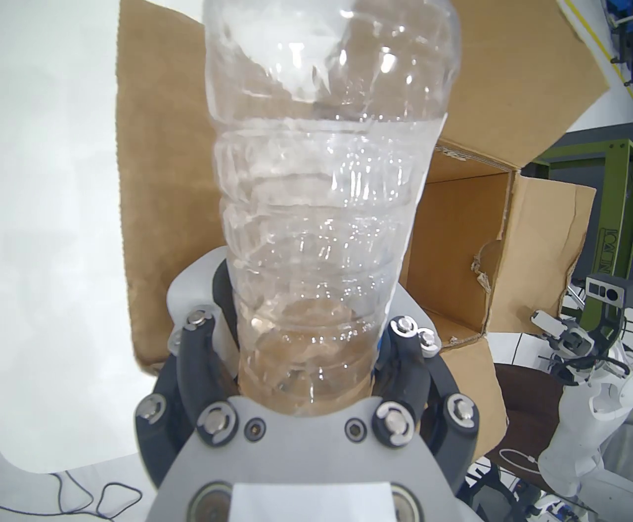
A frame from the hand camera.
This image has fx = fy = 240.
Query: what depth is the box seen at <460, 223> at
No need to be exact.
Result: 0.36 meters
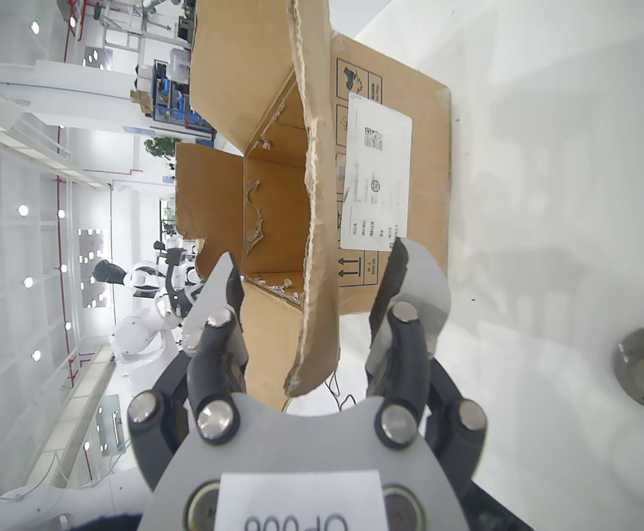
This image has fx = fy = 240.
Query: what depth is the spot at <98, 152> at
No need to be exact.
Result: 6.06 meters
